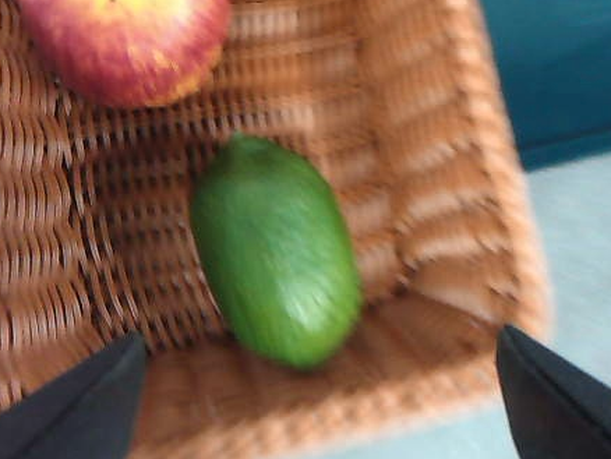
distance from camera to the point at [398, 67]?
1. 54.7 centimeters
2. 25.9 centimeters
2.
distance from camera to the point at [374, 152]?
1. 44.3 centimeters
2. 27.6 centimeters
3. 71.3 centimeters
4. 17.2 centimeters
2.
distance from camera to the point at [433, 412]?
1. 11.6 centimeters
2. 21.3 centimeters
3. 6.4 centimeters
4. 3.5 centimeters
2.
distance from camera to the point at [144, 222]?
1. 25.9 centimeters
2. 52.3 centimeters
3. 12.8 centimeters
1.
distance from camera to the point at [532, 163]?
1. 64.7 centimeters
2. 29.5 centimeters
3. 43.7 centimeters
2.
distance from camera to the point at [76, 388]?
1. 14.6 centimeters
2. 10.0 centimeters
2.
